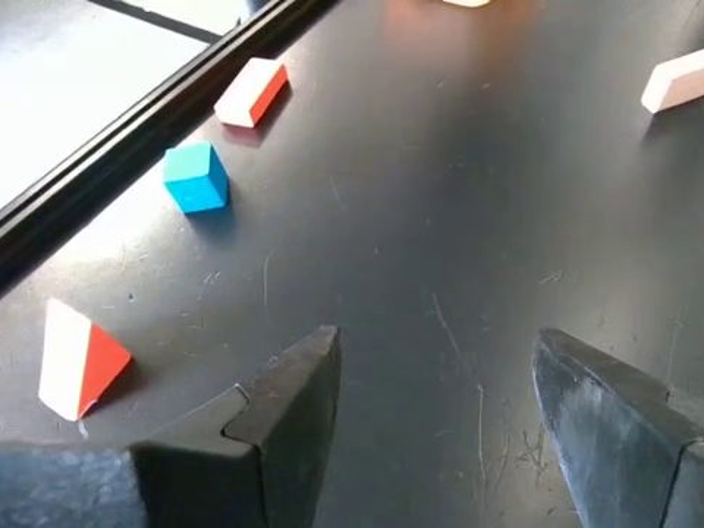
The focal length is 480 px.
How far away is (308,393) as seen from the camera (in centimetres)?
7.8

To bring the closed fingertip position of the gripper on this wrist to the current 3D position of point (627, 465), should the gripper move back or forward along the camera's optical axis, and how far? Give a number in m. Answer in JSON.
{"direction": "back", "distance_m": 0.040}

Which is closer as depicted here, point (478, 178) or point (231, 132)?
point (478, 178)

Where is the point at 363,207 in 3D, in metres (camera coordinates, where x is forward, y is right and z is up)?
(0.304, 0.008, 0.036)

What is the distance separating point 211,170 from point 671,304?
276 mm

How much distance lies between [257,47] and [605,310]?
13.49 inches

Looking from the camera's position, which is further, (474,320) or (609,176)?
(609,176)

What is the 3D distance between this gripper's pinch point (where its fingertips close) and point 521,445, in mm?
135

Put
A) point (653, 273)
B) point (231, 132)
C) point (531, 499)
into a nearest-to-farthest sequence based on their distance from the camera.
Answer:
point (531, 499) → point (653, 273) → point (231, 132)

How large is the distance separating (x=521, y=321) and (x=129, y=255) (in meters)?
0.241

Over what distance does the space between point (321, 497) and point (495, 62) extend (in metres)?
0.328

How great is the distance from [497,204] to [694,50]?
0.220m

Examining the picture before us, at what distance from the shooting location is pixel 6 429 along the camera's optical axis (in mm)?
261

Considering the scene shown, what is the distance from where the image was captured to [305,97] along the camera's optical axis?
0.373 metres

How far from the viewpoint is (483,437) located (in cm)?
21.7

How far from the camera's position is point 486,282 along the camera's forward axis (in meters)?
0.260

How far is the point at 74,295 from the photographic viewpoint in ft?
0.991

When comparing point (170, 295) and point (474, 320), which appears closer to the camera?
point (474, 320)

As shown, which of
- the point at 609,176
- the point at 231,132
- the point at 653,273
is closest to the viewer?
the point at 653,273

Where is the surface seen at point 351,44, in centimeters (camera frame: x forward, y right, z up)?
(40.3, 0.0, 18.5)

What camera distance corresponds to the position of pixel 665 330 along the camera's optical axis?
8.98 inches

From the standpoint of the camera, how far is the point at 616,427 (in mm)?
70

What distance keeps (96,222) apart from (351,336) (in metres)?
0.197

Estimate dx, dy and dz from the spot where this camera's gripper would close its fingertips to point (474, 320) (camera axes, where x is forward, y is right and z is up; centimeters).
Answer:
(14.2, 4.5, -1.0)

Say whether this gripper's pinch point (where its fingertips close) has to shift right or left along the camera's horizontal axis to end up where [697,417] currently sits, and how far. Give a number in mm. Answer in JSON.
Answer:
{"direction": "right", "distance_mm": 27}

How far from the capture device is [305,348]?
92mm

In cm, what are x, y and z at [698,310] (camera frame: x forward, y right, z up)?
(23.1, 18.2, -2.4)
